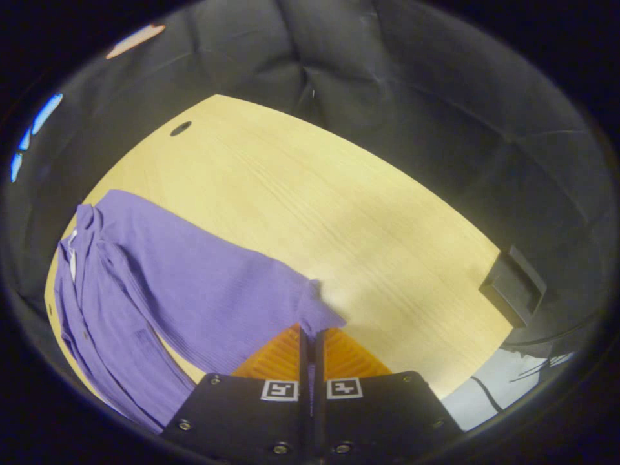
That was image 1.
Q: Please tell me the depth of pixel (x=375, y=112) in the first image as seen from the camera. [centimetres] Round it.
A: 42 centimeters.
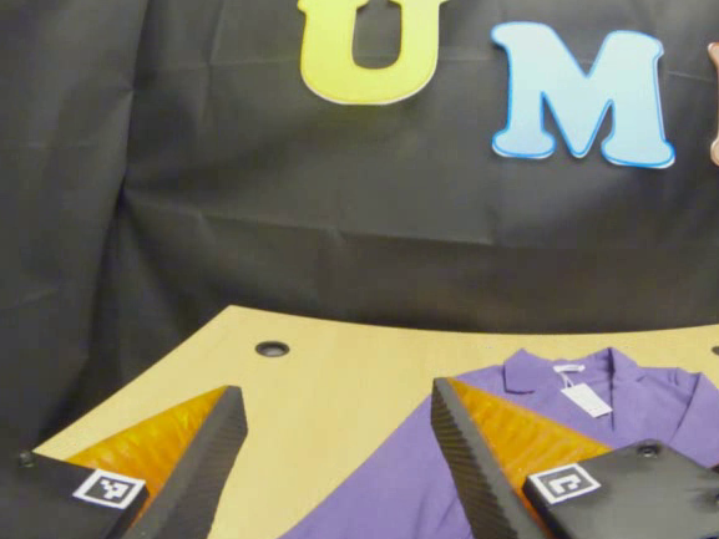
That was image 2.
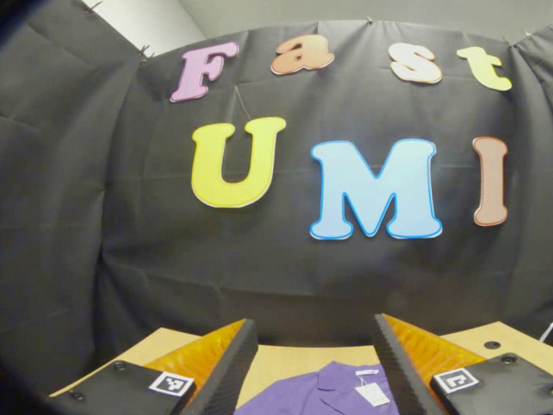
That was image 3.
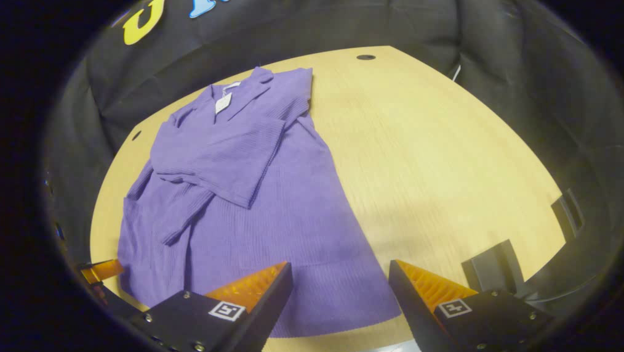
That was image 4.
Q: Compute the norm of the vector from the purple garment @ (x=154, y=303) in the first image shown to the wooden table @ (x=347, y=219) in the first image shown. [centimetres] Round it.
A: 22 centimeters.
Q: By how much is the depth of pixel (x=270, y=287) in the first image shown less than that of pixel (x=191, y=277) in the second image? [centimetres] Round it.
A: 81 centimeters.
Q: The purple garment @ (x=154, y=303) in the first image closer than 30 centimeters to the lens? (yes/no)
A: Yes.
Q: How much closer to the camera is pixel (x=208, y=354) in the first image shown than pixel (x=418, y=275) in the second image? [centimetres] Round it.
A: 69 centimeters.
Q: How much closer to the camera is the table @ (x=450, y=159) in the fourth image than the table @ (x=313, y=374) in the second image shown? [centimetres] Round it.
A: 37 centimeters.
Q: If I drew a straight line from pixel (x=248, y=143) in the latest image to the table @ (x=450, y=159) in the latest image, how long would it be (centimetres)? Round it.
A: 25 centimeters.
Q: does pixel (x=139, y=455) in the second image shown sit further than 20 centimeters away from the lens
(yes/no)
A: No.
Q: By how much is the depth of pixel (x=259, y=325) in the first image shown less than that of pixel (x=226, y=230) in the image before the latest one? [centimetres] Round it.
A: 65 centimeters.
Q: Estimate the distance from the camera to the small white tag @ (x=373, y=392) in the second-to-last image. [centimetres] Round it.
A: 39 centimeters.
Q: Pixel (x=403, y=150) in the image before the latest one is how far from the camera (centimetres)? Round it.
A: 67 centimeters.
